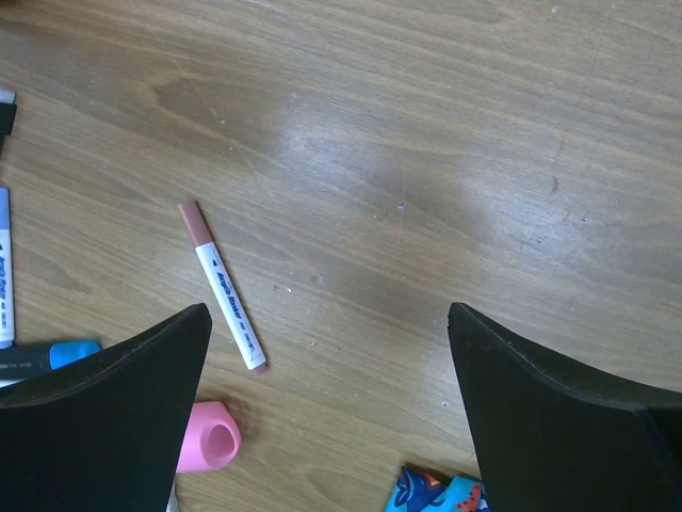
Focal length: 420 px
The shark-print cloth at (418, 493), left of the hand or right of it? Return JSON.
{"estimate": "right"}
